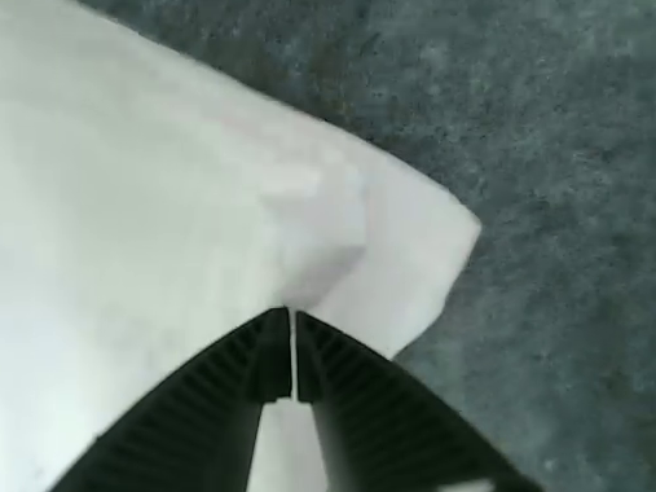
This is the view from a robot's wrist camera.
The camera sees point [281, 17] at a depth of 16.3 cm.
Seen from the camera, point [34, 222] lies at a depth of 16.6 cm.
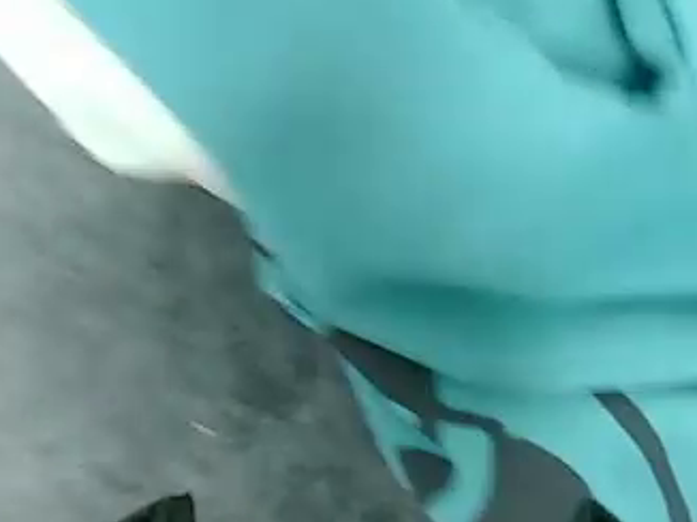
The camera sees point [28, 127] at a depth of 21.8 cm.
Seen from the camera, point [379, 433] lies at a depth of 18.8 cm.
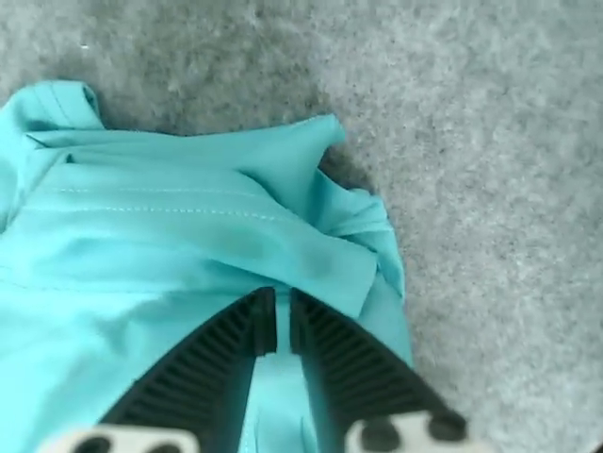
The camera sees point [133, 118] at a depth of 16.2 cm.
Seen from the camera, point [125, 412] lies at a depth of 8.1 cm.
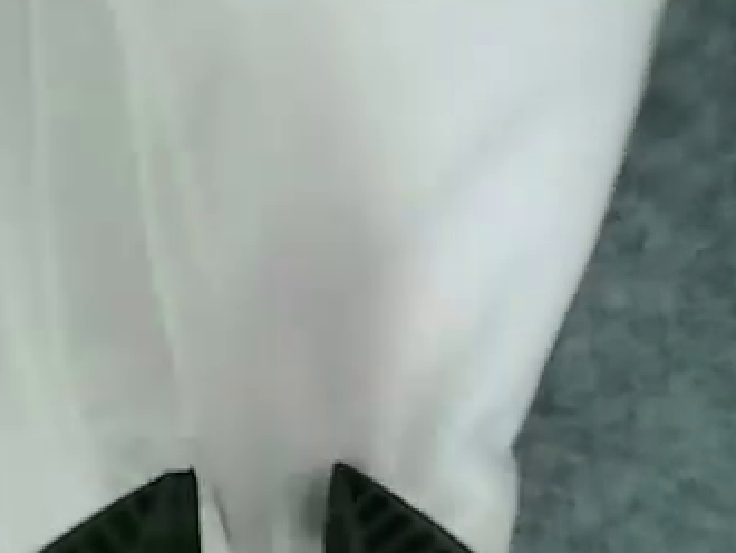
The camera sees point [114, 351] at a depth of 13.2 cm.
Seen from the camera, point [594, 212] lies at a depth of 13.3 cm.
